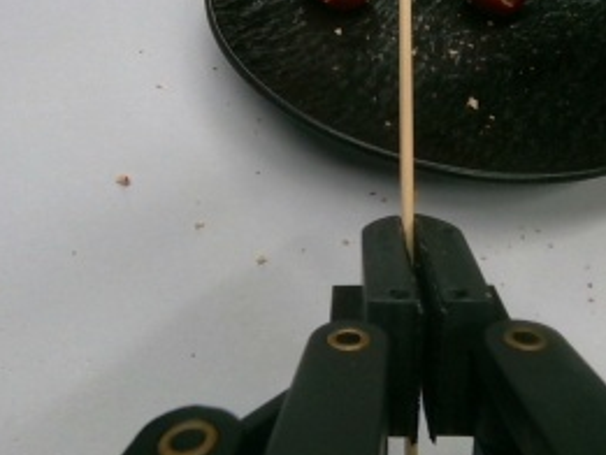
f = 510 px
Question: Which is the more distant of the surface at <516, 328> and the surface at <114, 437>?
1: the surface at <516, 328>
2: the surface at <114, 437>
Answer: 2

Question: Now determine: the surface at <186, 94> or the surface at <486, 405>, which is farther from the camera?
1: the surface at <486, 405>
2: the surface at <186, 94>
Answer: 2

Question: How far does the surface at <586, 196> sit from the surface at <265, 319>?
1: 20.8 centimetres
2: 12.0 centimetres
Answer: 2

Question: Is the surface at <265, 319> more than 8.5 centimetres from where the picture was taken?
1: Yes
2: No
Answer: 1

Question: If you measured from the camera, would the surface at <586, 196> or the surface at <521, 432> be closer?
1: the surface at <586, 196>
2: the surface at <521, 432>
Answer: 2

